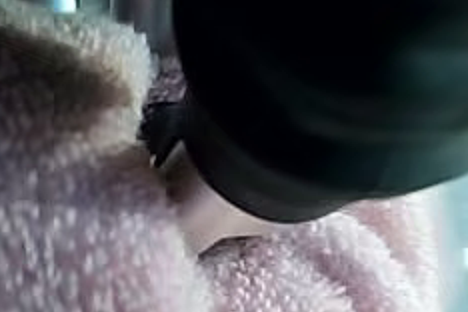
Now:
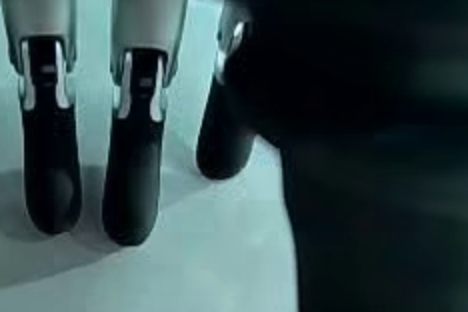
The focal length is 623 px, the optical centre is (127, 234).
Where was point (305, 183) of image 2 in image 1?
on the gripper
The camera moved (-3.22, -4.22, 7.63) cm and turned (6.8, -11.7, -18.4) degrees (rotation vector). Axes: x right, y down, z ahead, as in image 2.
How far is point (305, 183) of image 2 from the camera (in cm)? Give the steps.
Same point in image 1: it moves with the camera, so can't triangulate
Depth by eye ≈ 6.7 cm
